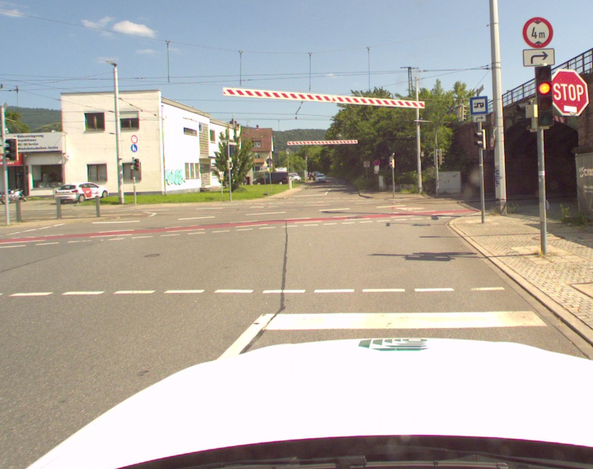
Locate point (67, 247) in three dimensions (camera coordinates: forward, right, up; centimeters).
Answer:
(1200, -542, -21)

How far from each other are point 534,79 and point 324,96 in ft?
27.5

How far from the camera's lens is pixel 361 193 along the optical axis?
36.5m

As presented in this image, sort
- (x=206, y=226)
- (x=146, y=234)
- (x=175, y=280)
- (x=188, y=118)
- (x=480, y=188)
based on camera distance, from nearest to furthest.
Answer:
1. (x=175, y=280)
2. (x=146, y=234)
3. (x=206, y=226)
4. (x=480, y=188)
5. (x=188, y=118)

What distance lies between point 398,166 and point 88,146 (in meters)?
26.4

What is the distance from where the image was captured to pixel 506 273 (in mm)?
6257

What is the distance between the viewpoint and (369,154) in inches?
1566

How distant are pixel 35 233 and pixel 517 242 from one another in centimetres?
1463

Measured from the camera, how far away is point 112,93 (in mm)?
37997

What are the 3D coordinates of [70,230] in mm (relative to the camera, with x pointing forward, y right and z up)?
(16191, -7269, 284)

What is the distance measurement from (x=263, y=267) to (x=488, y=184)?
28319mm

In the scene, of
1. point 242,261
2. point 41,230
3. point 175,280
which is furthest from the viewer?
point 41,230

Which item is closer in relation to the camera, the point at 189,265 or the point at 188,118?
the point at 189,265

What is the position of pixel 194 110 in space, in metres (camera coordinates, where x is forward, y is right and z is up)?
(43.94, -9.71, 12.31)

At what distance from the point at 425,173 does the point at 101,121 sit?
30.1 m

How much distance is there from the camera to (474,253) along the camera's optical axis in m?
8.11

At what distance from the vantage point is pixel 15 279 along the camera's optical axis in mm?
8127

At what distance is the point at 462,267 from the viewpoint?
6995 mm

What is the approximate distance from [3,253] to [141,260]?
4026 mm

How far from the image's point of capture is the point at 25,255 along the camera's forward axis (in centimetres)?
1094

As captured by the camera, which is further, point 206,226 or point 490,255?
point 206,226

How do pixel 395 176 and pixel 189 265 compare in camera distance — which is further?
pixel 395 176

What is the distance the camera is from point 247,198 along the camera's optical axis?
3378 centimetres
